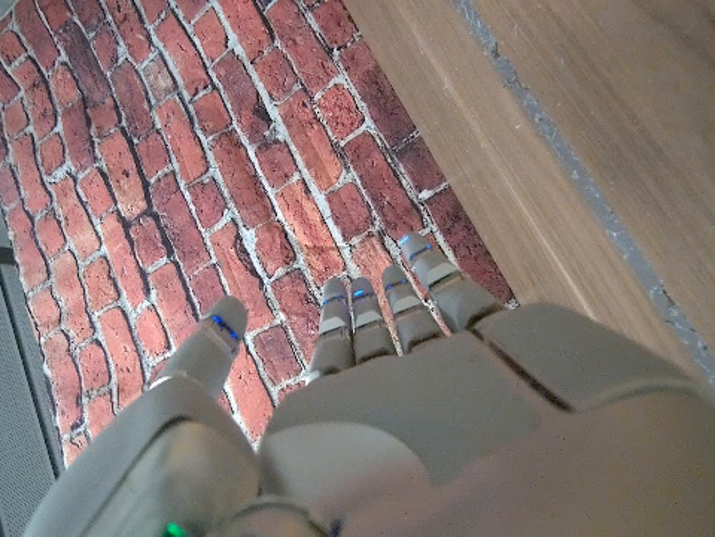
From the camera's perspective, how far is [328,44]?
1.934 feet

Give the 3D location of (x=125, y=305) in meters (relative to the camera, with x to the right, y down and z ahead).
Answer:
(-0.440, 0.063, 0.585)

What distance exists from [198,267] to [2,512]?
1208 millimetres

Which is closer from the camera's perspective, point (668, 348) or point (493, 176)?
point (668, 348)

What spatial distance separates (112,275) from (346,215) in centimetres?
46.6

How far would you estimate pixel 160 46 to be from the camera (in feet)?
2.161

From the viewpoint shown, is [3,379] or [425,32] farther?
[3,379]

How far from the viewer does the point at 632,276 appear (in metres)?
0.254

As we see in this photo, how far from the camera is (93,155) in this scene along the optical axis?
2.090 ft

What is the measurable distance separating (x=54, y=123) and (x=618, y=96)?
0.954 meters

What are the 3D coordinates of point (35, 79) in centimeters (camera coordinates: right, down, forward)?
(-73.7, -39.6, 69.6)

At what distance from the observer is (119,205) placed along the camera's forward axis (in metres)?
0.610

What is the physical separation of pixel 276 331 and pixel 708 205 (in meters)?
0.485

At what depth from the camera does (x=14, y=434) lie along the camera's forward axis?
1043mm

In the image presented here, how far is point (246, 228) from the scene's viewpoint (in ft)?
1.870

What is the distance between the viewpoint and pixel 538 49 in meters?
0.232

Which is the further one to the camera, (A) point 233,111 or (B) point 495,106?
(A) point 233,111

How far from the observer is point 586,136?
0.755 feet

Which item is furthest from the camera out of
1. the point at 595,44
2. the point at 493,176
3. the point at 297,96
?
the point at 297,96

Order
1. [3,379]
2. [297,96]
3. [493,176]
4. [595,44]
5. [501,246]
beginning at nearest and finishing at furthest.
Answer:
[595,44] → [493,176] → [501,246] → [297,96] → [3,379]

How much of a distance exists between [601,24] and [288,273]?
45.2 cm

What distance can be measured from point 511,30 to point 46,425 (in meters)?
1.707

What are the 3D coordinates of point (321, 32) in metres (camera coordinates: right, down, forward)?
(-0.068, -0.384, 0.593)
